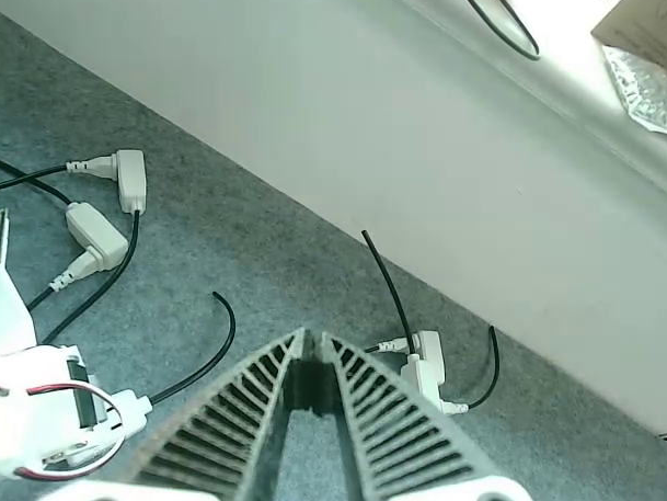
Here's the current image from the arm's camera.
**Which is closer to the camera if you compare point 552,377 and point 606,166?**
point 606,166

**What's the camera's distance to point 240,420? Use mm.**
97

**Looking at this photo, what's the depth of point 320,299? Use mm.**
466

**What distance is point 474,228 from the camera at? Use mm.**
452

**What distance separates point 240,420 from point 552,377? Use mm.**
515

